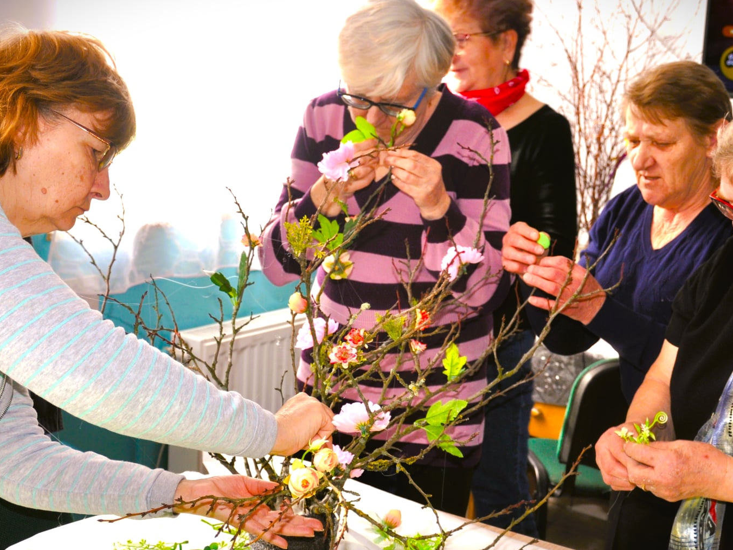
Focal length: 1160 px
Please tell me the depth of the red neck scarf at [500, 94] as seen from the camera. About 275.0 centimetres.
